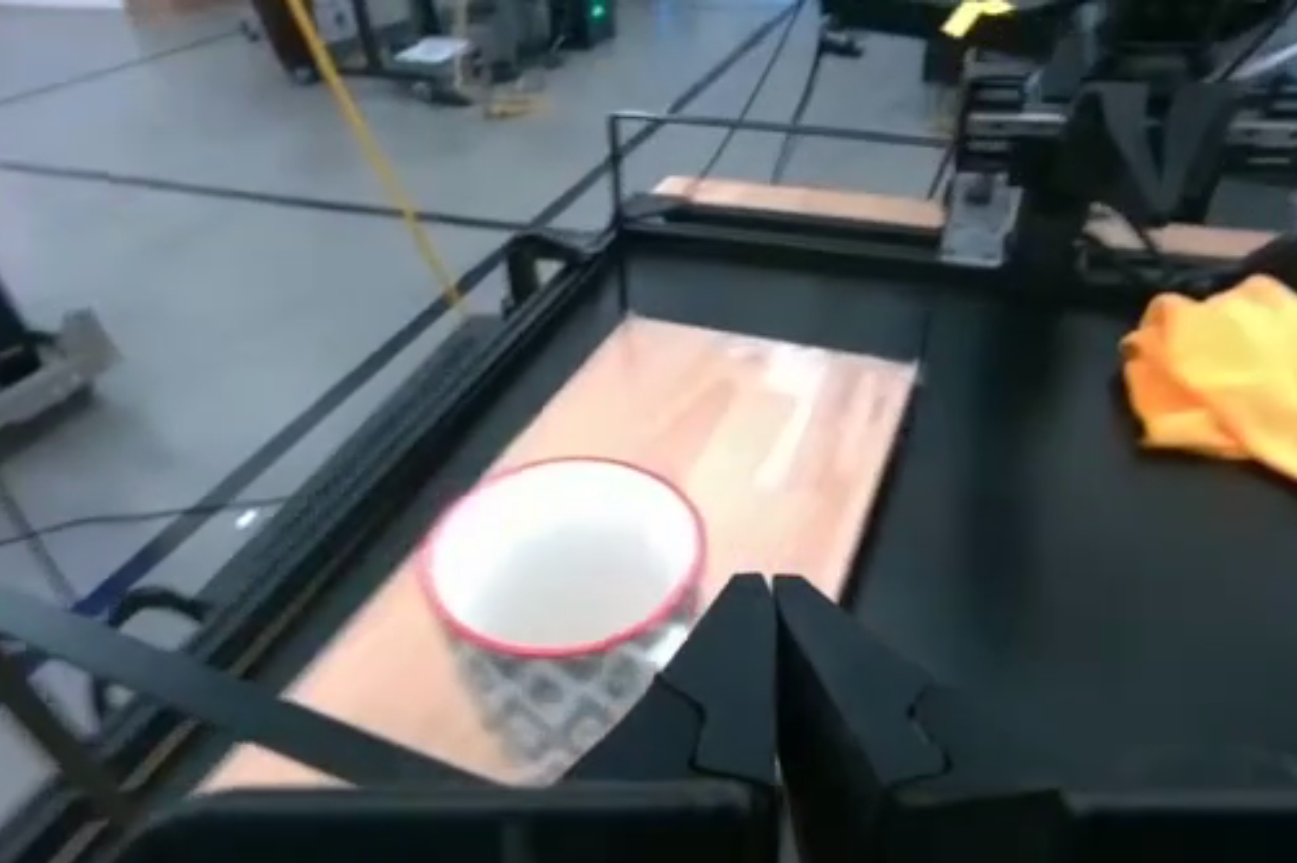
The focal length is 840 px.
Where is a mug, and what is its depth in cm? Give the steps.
Position in the image: (564, 551)
Endpoints: (461, 667), (695, 511)
Apparent size = √((695 - 461)² + (667 - 511)²) = 281 px
True size ≈ 8.1 cm
Distance from the camera = focal length × true size / apparent size = 840 × 8.1 / 281 = 24.2 cm
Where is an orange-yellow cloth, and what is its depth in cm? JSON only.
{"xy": [1259, 386], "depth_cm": 48.8}
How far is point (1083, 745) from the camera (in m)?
0.350
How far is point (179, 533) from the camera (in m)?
1.638
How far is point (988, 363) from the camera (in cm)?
57.8
